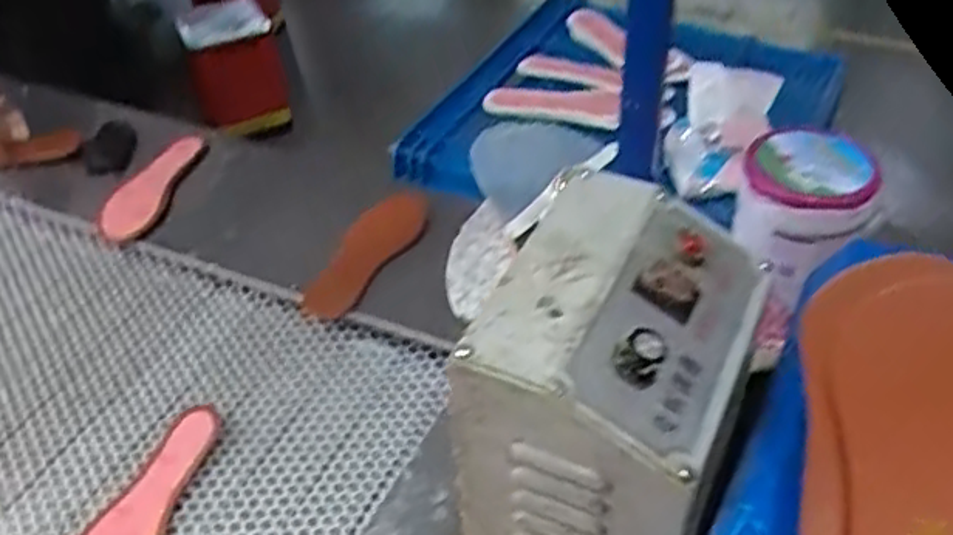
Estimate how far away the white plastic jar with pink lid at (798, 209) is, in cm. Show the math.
Endpoints: (854, 140), (752, 255)
True span ≈ 14.9 cm
Span in pixels = √((854 − 752)² + (255 − 140)²) = 154 px
Focal length ≈ 880 px
Distance from the camera = focal length × true span / span in pixels = 880 × 14.9 / 154 = 85.1 cm
